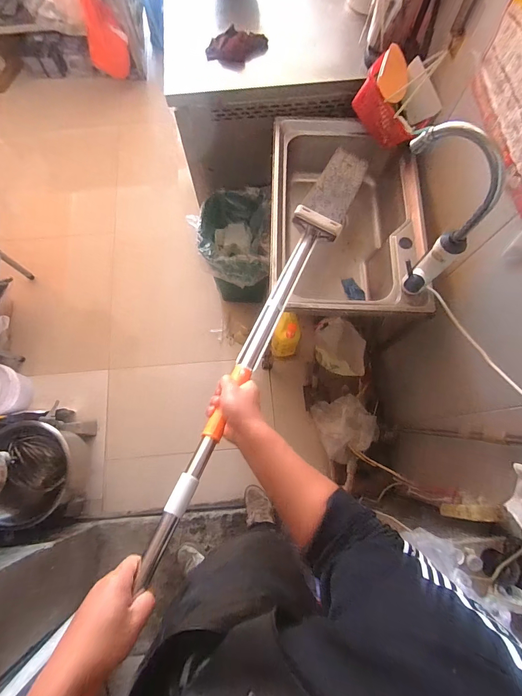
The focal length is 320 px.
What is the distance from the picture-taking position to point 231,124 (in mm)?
1124

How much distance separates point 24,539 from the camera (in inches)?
46.91

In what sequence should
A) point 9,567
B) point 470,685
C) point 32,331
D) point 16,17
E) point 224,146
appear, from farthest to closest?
point 16,17 > point 32,331 > point 224,146 > point 9,567 > point 470,685

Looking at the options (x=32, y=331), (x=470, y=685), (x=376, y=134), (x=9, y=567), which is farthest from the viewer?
(x=32, y=331)

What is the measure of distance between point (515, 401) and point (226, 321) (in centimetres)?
122.8

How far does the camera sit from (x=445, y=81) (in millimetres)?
921

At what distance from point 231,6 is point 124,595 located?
1630 millimetres

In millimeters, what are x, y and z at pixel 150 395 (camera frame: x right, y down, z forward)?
(-552, 237, 1602)

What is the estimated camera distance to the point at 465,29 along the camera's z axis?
84.0 cm

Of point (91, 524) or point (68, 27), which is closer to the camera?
point (91, 524)

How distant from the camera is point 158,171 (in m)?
2.278

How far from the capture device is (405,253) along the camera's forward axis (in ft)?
3.155

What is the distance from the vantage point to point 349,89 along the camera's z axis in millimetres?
1027

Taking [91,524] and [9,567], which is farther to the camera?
[91,524]

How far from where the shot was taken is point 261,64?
104.8cm

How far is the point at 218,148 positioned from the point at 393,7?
0.633 meters

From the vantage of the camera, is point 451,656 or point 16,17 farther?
point 16,17

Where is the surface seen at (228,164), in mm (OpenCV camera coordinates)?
(-126, -711, 1263)

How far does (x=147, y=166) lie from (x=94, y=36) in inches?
25.77

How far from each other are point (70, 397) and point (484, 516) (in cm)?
166.6

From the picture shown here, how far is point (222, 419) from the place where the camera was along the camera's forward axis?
519 millimetres

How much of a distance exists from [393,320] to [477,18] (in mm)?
848

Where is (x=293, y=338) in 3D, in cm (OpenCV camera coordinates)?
(11.3, -3.1, 116.2)
